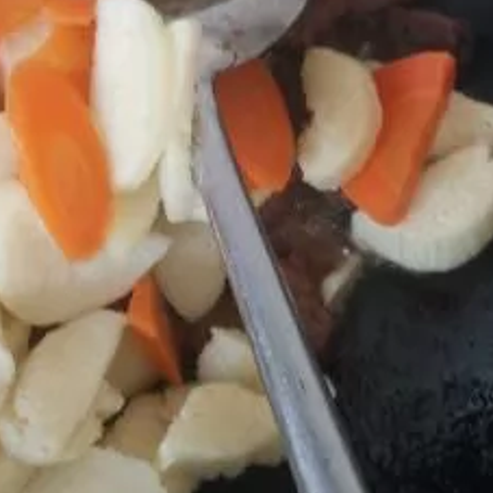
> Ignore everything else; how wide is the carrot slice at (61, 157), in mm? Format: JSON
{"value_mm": 22}
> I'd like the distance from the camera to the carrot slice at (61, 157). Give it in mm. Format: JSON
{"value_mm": 598}
